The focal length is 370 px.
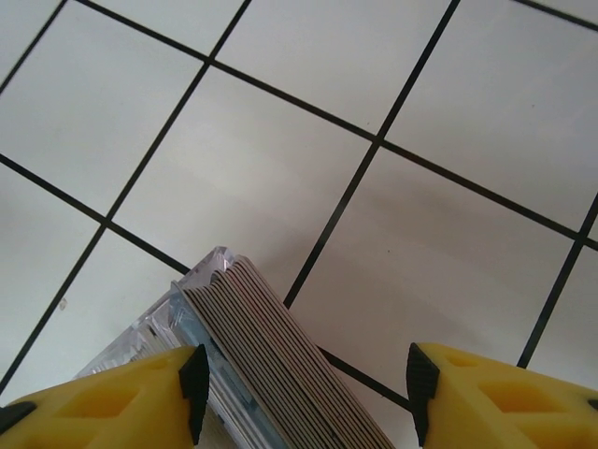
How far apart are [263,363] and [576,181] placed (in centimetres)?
16.5

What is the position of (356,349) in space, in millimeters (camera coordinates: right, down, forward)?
(25, 53, 162)

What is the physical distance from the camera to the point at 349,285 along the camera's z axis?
0.167 m

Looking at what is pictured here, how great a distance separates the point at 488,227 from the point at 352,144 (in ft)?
0.240

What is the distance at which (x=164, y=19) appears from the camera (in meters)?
0.203

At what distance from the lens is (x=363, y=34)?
0.190 metres

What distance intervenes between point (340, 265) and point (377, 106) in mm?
80

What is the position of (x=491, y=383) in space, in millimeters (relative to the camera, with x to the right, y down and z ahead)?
(36, 29, 69)

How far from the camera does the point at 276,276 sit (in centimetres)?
17.1

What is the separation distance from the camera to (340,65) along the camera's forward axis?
188 mm

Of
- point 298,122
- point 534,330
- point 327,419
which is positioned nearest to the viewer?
point 327,419

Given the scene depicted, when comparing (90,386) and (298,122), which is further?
(298,122)

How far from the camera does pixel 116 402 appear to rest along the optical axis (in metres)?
0.071

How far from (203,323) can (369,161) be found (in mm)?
119

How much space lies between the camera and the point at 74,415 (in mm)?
63

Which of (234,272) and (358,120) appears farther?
(358,120)

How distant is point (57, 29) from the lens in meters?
0.209
